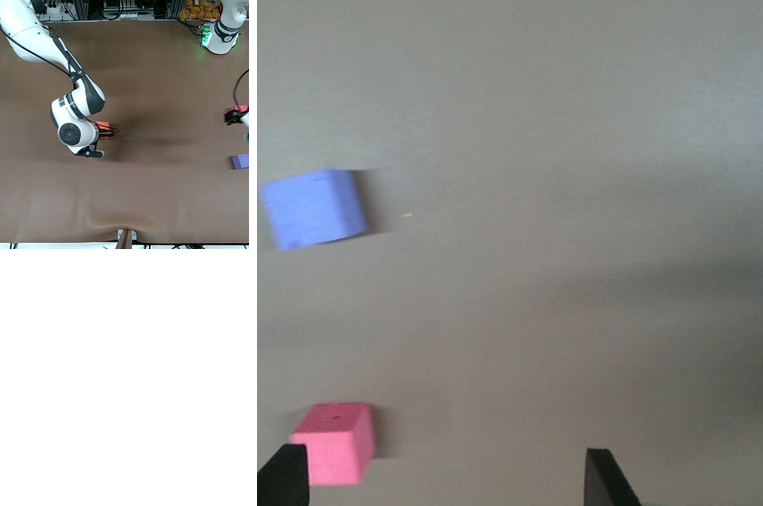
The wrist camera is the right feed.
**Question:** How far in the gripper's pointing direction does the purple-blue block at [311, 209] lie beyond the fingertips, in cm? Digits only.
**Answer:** 24.4

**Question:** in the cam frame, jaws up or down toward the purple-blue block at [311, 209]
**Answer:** up

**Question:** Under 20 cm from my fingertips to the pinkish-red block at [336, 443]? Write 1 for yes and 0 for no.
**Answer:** 0

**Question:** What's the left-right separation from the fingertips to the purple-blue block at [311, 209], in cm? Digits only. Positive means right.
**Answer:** -13.0

